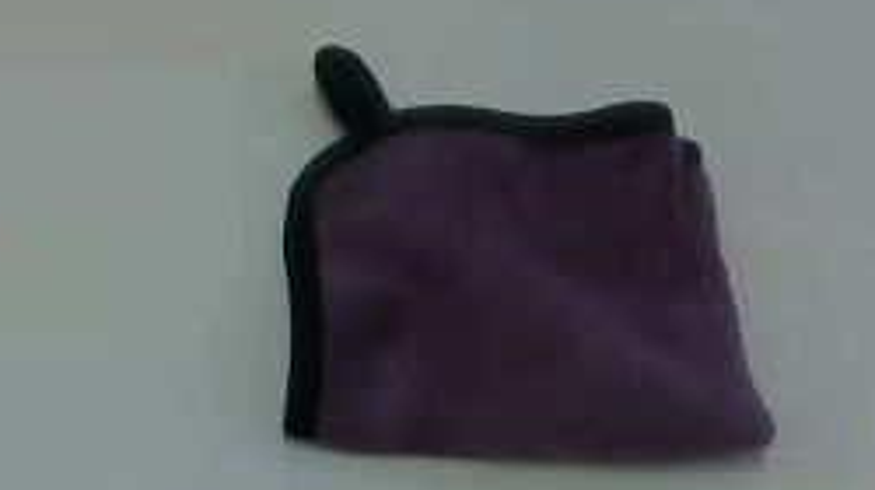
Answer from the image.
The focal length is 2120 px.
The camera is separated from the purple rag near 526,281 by 57.5cm.
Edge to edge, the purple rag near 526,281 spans 12.1cm.
